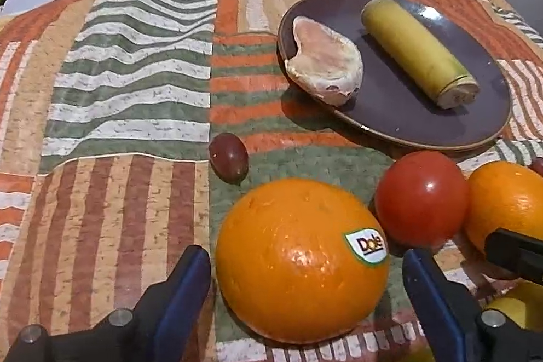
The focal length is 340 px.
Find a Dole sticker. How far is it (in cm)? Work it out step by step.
Position in the image: (366, 241)
Edges: (362, 229), (372, 264)
Apparent size = sqrt((372 - 362)^2 + (264 - 229)^2) = 36 px
Physical size: about 1.2 cm
Depth = focal length * physical size / apparent size = 340 * 1.2 / 36 = 11.3 cm
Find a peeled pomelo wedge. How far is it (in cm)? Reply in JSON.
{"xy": [327, 68], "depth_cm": 19.2}
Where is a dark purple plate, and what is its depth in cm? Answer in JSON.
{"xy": [390, 108], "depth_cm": 22.5}
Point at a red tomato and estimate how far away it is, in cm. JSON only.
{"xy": [421, 199], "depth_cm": 14.1}
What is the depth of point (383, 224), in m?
0.155
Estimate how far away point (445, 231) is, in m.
0.144
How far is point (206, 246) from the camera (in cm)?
14.5
